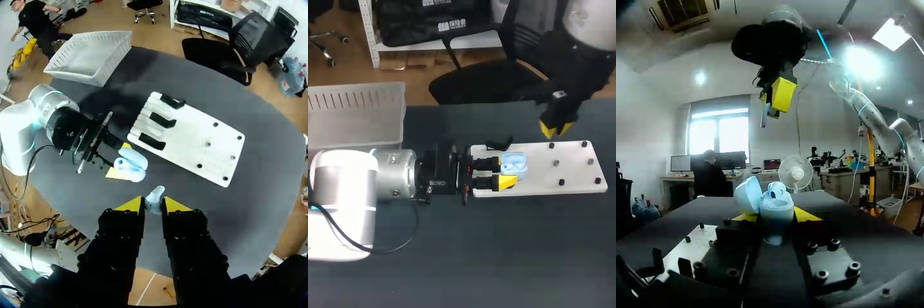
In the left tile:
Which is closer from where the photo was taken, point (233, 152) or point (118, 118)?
point (233, 152)

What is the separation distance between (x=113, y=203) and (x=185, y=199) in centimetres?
19.0

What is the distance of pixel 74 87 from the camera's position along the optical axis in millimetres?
407

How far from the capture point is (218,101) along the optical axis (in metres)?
0.352

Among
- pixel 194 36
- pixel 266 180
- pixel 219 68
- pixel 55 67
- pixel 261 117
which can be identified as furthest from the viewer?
pixel 194 36

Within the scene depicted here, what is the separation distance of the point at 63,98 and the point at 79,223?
0.365 meters

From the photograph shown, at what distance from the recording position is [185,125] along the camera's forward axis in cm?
34.4

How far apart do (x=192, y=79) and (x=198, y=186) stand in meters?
0.321

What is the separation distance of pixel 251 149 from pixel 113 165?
1.215 feet

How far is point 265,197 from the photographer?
0.301 metres

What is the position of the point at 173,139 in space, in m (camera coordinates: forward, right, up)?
(0.343, 0.050, 0.038)

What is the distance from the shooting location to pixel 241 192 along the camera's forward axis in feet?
1.028

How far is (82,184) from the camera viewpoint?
35.7 cm

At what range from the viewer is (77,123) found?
198 millimetres

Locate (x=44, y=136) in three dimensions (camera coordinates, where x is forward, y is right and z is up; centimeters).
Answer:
(39.4, -42.6, 6.3)

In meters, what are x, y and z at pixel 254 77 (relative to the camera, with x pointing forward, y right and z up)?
(1.130, 1.245, 0.933)

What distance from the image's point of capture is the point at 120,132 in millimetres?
366

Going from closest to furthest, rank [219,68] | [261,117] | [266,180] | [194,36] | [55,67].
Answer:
[266,180] < [261,117] < [55,67] < [219,68] < [194,36]

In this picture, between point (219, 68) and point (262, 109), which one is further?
point (219, 68)

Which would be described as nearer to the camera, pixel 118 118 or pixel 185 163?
pixel 185 163

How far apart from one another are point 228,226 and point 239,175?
15.2 centimetres

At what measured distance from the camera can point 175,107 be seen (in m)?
0.343

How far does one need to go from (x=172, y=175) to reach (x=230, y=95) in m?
0.309
